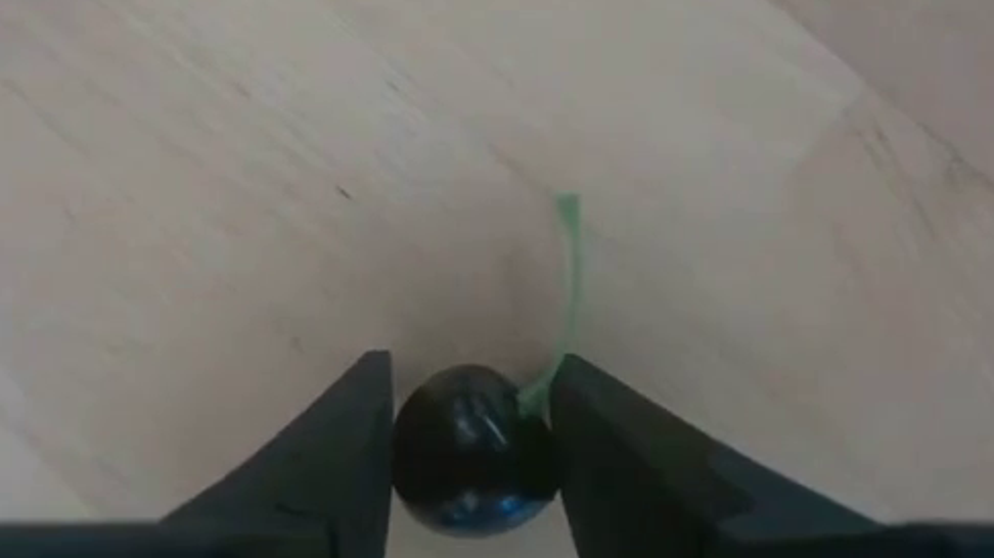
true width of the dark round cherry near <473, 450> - 2.4 cm
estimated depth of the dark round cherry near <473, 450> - 9.1 cm
